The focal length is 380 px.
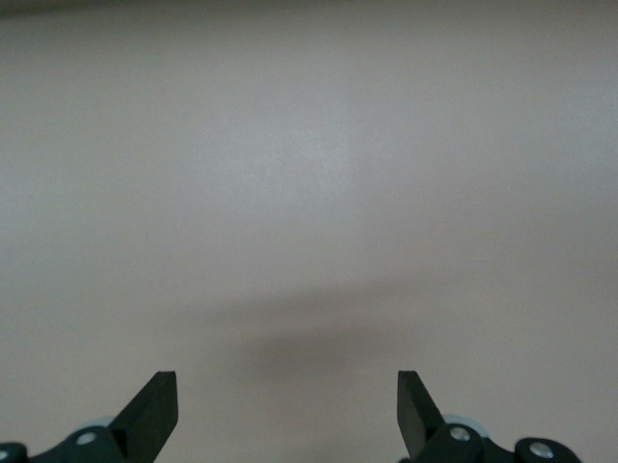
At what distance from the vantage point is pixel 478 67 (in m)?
0.558

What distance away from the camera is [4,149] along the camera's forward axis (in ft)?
1.797

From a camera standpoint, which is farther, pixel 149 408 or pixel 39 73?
pixel 39 73

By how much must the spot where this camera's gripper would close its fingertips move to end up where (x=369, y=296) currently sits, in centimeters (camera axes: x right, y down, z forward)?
(9.8, 3.1, 40.9)

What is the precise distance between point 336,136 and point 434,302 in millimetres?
294

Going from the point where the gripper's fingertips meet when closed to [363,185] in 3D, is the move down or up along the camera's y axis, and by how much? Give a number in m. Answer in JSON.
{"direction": "up", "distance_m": 0.138}

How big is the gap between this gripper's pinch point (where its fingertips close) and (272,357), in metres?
0.432

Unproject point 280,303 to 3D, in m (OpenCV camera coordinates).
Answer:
(-0.048, 0.103, 0.571)

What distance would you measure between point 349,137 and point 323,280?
0.218m

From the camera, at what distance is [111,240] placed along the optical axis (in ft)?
1.835

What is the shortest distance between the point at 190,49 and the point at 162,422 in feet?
1.799

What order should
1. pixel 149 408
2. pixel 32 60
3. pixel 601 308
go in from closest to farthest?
pixel 149 408 < pixel 32 60 < pixel 601 308

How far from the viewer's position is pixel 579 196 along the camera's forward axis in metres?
0.573

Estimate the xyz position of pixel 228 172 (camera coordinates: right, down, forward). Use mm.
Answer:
(-125, -95, 558)

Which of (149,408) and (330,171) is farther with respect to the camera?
(330,171)

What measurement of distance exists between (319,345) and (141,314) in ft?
0.902

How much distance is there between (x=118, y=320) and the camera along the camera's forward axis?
0.566m

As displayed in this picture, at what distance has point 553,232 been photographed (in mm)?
575

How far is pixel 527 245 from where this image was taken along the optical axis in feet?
1.886

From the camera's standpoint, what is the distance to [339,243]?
0.568 m

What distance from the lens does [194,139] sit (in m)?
0.554

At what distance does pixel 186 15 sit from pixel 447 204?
0.478m

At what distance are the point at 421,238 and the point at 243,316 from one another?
0.971ft

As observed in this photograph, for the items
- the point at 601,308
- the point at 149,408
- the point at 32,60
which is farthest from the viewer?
the point at 601,308

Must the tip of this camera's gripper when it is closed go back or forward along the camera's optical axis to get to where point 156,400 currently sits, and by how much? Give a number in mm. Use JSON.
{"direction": "back", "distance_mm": 33}

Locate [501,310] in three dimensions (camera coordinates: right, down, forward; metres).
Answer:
(0.295, 0.116, 0.579)

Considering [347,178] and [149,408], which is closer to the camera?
[149,408]
